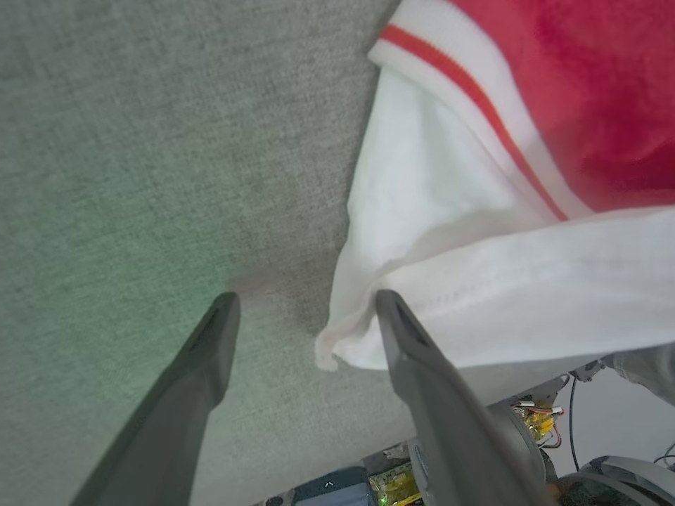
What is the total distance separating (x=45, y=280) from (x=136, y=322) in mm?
27

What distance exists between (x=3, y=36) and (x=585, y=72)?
0.146 metres

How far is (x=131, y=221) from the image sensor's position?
0.087 meters

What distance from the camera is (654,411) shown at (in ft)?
3.095

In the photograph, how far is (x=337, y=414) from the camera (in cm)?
15.3

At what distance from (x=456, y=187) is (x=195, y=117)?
0.073m

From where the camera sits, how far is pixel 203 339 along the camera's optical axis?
8.1cm

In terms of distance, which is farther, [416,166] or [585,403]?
[585,403]

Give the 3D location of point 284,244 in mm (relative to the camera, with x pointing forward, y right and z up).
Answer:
(104, -16, 2)

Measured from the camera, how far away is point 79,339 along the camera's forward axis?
0.322 feet

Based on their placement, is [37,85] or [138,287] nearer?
[37,85]

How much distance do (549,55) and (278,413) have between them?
153mm

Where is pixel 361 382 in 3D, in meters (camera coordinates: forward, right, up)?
(0.146, 0.010, -0.054)

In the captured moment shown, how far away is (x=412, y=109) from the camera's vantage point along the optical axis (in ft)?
0.297

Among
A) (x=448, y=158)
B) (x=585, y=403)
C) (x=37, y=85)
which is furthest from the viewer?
(x=585, y=403)

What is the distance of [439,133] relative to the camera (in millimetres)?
92

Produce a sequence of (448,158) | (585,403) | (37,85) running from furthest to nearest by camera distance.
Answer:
1. (585,403)
2. (448,158)
3. (37,85)

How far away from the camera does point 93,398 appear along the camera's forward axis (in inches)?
4.35

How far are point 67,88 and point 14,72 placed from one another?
11 mm

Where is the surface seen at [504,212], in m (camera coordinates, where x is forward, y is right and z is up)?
(0.106, 0.050, 0.012)

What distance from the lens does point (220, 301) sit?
0.094m

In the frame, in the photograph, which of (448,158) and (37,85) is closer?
(37,85)
